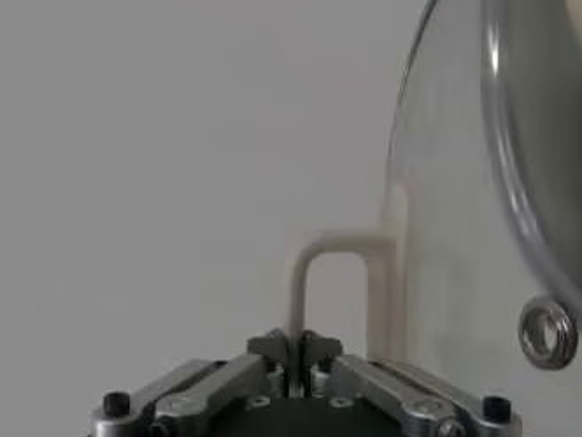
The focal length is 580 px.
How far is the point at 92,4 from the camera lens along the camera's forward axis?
19.96 inches

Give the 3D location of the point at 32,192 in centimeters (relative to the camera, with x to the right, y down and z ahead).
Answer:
(-24.3, -2.5, 52.6)

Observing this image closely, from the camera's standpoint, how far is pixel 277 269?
537 mm

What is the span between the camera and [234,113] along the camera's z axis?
1.705 feet

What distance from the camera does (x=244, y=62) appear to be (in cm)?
51.6

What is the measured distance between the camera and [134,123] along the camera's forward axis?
52.1 cm

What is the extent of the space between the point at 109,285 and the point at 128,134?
0.142m

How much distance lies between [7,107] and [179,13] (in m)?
0.182

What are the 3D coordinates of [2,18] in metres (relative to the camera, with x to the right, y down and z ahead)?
(-0.264, -0.182, 0.506)

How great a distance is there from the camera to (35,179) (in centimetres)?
52.5

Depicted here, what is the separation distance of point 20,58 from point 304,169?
0.918 feet

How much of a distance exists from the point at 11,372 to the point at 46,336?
5.1 centimetres

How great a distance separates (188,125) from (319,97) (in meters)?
0.122

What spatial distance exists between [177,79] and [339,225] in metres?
0.198

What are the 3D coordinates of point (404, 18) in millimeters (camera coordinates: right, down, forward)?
(101, -180, 521)

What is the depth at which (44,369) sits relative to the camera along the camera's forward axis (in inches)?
21.26

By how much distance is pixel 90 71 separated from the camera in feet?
1.689

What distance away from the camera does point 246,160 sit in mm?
525
